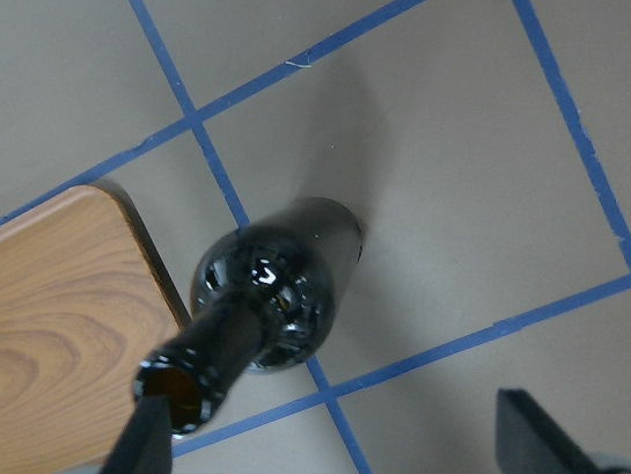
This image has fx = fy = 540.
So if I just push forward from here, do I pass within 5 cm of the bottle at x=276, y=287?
yes

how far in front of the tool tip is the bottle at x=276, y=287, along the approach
around 3 in

